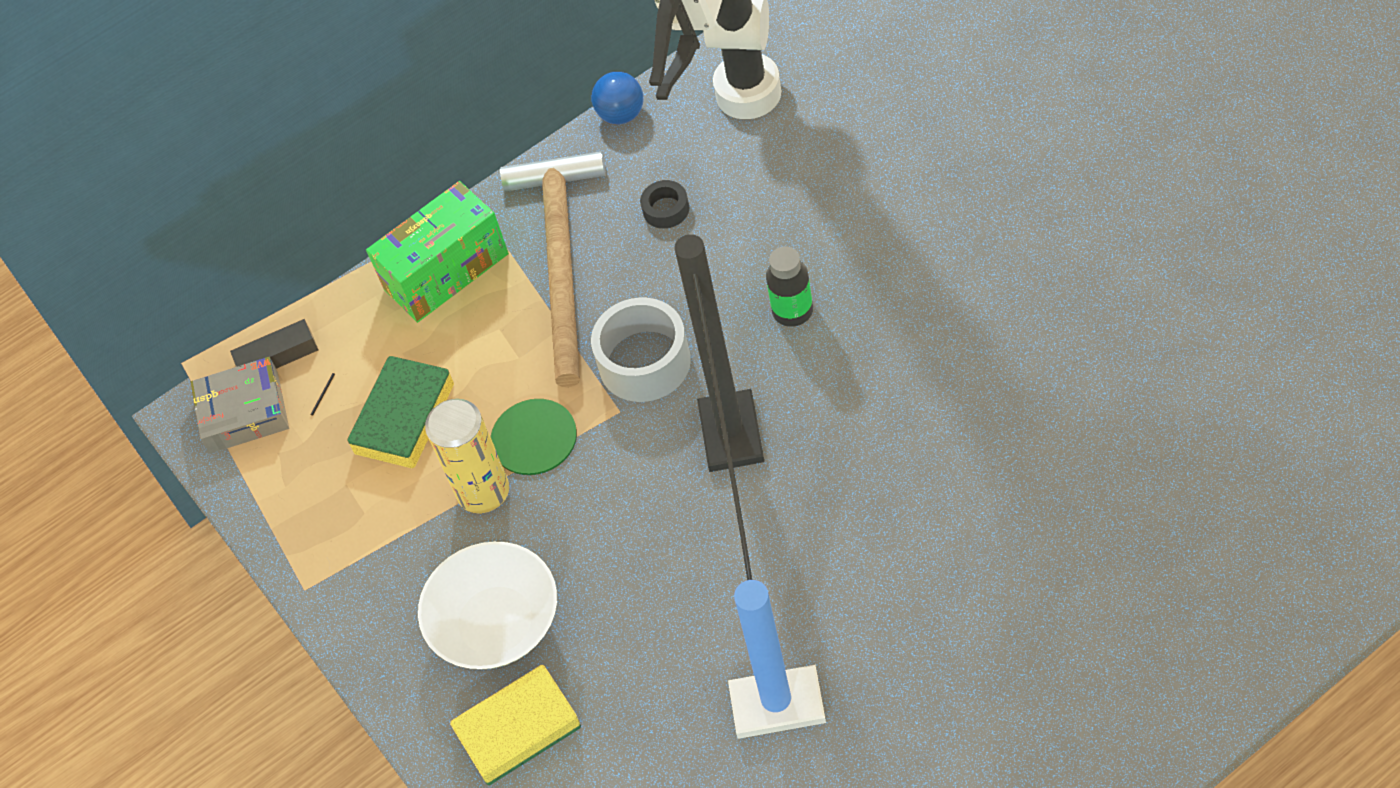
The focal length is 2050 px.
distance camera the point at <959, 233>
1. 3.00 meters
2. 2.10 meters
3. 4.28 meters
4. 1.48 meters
2
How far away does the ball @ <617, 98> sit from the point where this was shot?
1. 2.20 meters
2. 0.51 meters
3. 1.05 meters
1
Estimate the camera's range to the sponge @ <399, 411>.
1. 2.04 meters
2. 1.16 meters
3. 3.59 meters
1
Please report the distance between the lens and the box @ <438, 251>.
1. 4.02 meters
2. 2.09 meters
2
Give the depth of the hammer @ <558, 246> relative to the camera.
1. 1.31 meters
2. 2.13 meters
2
